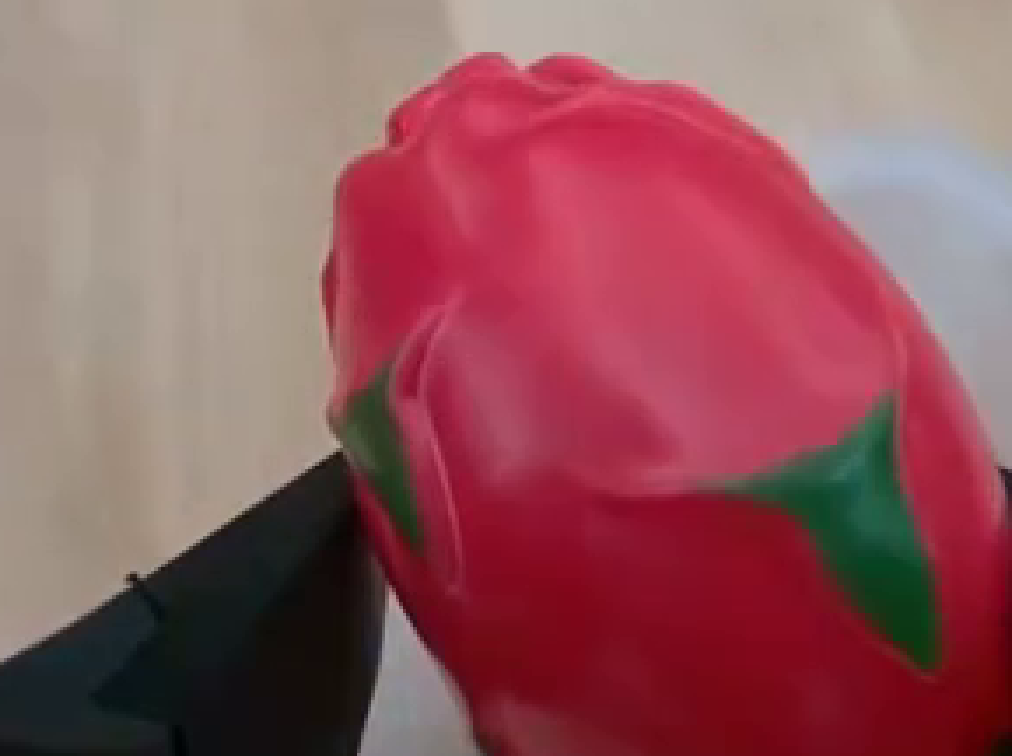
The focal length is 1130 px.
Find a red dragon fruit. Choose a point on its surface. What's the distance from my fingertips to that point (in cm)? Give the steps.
Where the fingertips would meet: pixel (643, 488), depth ≈ 10.9 cm
Red dragon fruit: pixel (656, 467), depth ≈ 7.0 cm
Ahead = object depth - fingertip depth = 7.0 - 10.9 = -3.9 cm
Right of the fingertips ≈ -0.3 cm
Down from the fingertips ≈ -0.8 cm
Distance = sqrt(ahead^2 + right^2 + down^2) = sqrt((-3.9)^2 + (-0.3)^2 + (-0.8)^2) = 4.0 cm
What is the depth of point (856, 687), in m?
0.07
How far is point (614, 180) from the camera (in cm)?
7.9
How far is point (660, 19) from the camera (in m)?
0.25
